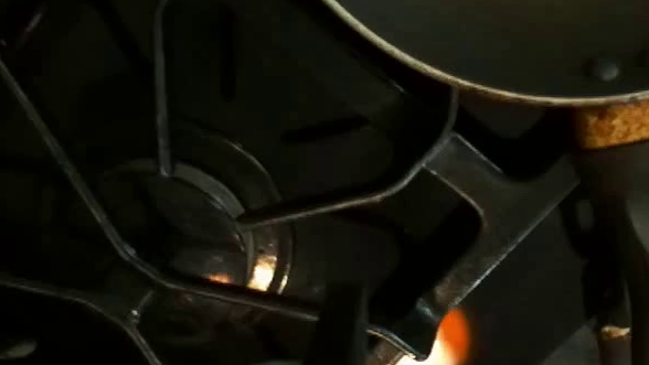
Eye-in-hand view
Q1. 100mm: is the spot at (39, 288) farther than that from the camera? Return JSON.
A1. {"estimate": true}

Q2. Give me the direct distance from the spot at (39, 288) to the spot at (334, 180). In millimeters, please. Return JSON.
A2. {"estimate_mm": 123}

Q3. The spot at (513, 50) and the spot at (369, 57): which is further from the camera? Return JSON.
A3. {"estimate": "spot at (369, 57)"}

